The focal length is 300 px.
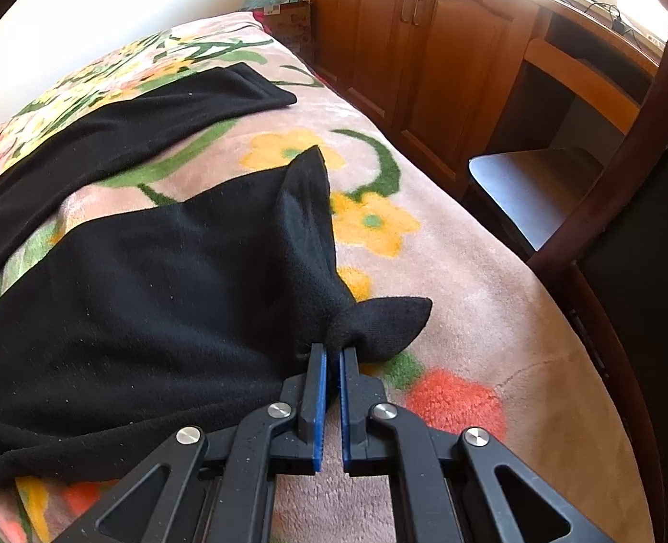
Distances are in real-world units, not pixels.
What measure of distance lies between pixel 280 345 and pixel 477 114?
0.77m

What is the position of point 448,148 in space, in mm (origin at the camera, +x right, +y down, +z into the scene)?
(347, -376, 794)

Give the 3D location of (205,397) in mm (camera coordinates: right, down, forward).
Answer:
(-70, 68, 140)

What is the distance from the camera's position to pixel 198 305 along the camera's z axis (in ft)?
0.56

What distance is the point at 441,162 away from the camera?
85.3cm

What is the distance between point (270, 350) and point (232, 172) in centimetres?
15.1

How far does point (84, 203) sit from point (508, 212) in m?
0.45

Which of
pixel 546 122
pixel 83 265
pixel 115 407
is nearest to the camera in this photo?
pixel 115 407

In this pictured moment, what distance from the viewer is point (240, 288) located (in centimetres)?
17.9

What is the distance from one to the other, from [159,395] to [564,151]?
0.70m

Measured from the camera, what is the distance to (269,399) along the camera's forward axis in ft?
0.47

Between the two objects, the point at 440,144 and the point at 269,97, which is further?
the point at 440,144

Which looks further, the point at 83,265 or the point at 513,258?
the point at 513,258

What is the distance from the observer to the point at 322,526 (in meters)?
0.10

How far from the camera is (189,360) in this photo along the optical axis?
0.15 metres

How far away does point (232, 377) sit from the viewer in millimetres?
150

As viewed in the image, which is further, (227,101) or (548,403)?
(227,101)

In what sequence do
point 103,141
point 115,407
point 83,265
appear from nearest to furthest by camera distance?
point 115,407, point 83,265, point 103,141

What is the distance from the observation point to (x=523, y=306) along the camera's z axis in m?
0.18

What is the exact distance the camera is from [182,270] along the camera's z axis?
7.20 inches

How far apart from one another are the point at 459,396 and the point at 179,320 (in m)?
0.17

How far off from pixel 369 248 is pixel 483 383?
0.11 m

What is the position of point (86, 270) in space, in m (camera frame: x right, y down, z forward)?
(-0.183, -0.003, 0.162)
